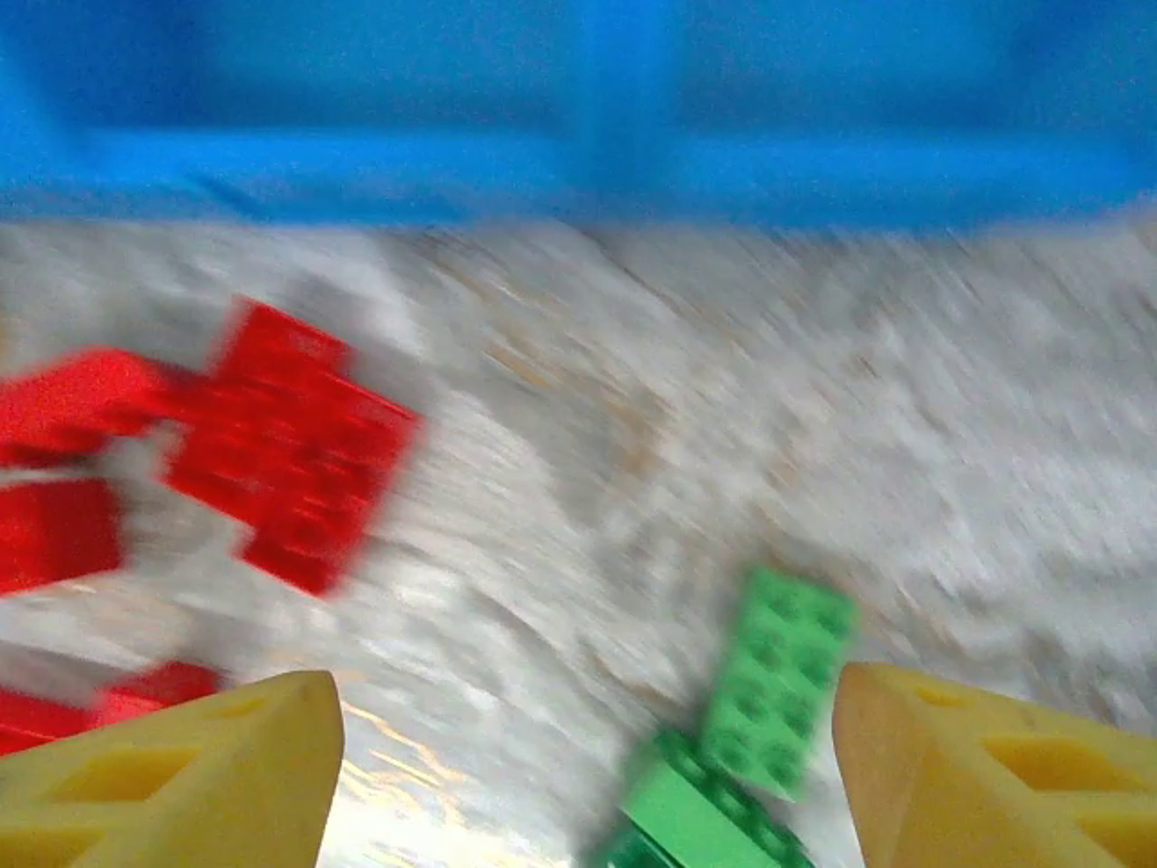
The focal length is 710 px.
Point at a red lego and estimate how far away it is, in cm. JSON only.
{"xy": [58, 525], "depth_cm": 20.9}
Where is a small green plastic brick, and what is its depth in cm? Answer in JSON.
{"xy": [798, 624], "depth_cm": 22.0}
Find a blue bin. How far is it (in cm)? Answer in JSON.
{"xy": [772, 113], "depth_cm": 24.2}
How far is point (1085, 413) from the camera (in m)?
0.240
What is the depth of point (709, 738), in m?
0.219
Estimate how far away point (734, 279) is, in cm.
24.1
